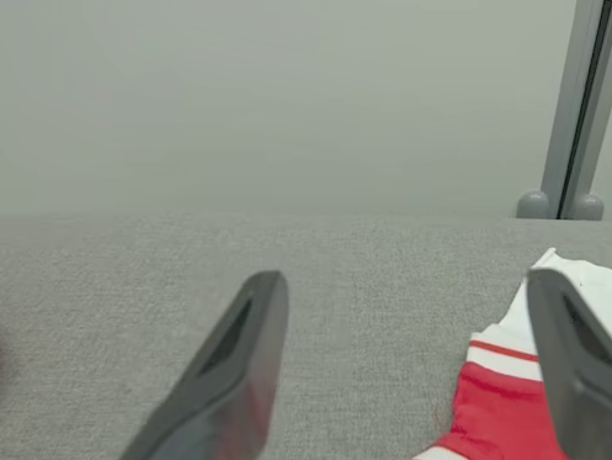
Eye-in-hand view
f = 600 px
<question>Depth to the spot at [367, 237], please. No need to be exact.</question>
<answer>405 millimeters</answer>
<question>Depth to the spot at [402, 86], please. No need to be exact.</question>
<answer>695 millimeters</answer>
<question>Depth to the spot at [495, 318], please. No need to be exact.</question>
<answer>309 millimeters</answer>
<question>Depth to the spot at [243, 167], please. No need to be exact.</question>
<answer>766 millimeters</answer>
